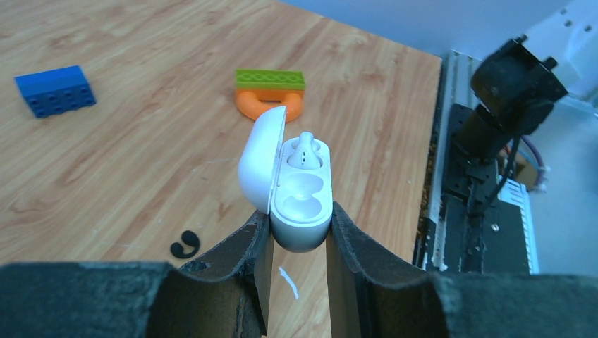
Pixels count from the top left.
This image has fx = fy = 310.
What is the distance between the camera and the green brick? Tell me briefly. I'd estimate 41.7 cm.
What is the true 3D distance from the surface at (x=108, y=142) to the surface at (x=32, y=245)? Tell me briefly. Straight line: 12.8 cm.
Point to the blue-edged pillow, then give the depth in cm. There isn't a blue-edged pillow in this view.
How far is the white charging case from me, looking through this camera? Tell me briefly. That's 11.5 cm.
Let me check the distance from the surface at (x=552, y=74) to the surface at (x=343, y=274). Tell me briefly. It's about 35.4 cm.
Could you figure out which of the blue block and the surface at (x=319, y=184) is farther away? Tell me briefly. The blue block is the farther one.
